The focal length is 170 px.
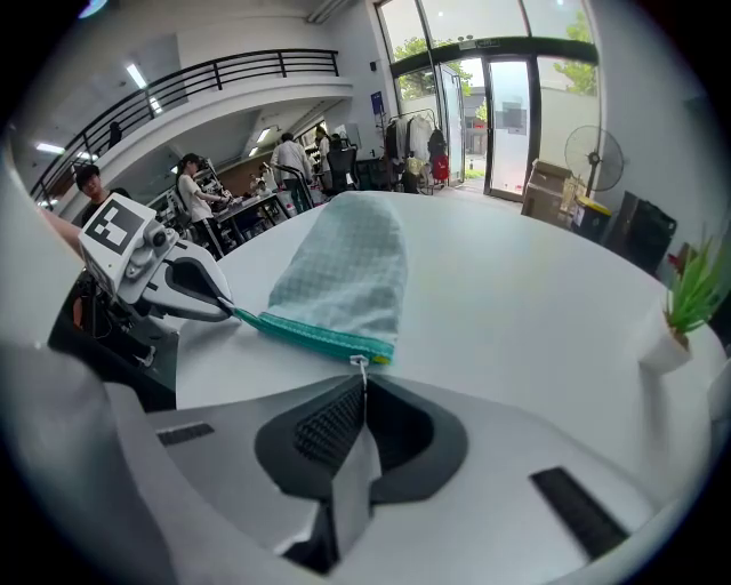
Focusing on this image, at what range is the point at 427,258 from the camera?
7.88 inches

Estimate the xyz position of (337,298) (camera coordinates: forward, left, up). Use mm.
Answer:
(145, 24, -8)

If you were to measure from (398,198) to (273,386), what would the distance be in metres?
0.467

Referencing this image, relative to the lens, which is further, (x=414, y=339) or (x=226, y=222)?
(x=226, y=222)

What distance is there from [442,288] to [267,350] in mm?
179

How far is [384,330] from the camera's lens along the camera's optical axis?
122 millimetres

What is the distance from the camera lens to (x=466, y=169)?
2675mm

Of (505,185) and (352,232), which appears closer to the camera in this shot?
(352,232)

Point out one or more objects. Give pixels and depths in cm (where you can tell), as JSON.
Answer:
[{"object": "pouch", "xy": [342, 271], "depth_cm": 16.4}, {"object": "band", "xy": [311, 335]}]

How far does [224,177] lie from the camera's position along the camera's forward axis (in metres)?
3.745

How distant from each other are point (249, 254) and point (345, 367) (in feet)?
1.150

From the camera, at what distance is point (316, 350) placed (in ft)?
0.439

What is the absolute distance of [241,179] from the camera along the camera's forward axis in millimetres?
4057

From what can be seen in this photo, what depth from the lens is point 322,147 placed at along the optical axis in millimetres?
2596

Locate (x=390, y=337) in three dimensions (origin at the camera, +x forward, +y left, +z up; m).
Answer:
(0.119, -0.018, -0.035)

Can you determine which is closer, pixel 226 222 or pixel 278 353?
pixel 278 353

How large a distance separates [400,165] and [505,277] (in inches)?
141.73

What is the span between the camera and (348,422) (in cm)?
8.7
